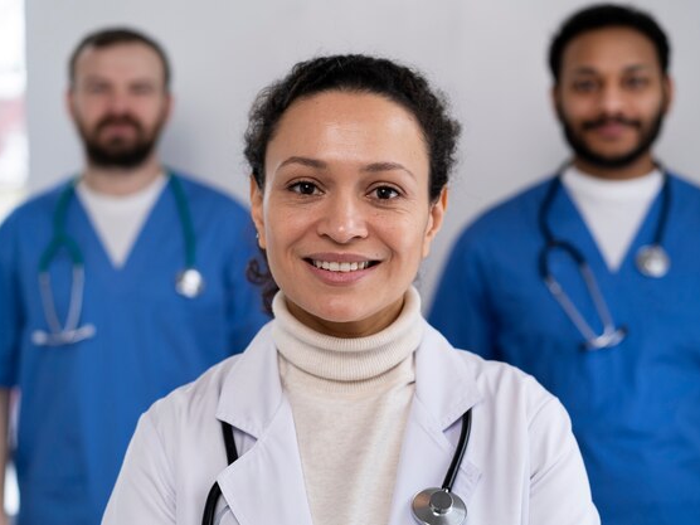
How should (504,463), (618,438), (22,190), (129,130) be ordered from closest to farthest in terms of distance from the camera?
(504,463)
(618,438)
(129,130)
(22,190)

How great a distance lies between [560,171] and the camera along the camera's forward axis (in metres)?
2.24

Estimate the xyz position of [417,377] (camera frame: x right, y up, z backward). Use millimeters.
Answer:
(74, -126, -1184)

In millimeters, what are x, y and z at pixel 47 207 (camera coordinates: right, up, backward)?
(-665, 122, -2356)

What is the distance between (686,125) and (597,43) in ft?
1.42

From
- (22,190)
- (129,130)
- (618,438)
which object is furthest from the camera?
(22,190)

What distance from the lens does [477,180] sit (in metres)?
2.54

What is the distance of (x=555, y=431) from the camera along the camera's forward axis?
112 cm

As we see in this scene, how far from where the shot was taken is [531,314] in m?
2.07

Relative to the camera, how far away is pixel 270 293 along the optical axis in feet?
4.36

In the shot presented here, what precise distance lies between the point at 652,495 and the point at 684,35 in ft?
3.62

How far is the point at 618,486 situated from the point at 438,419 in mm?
928

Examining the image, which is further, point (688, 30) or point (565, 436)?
point (688, 30)

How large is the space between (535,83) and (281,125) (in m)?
1.47

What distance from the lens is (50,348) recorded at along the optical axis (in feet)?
7.36

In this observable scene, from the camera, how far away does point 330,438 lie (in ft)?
3.76

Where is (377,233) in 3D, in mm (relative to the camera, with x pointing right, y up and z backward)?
(28, 30, -1116)

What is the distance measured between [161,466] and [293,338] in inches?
7.9

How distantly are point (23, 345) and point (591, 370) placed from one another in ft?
3.89

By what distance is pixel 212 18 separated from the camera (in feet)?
8.62

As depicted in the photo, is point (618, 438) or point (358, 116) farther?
point (618, 438)

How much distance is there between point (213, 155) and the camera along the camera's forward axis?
264 centimetres

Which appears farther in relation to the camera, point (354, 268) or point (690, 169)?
point (690, 169)
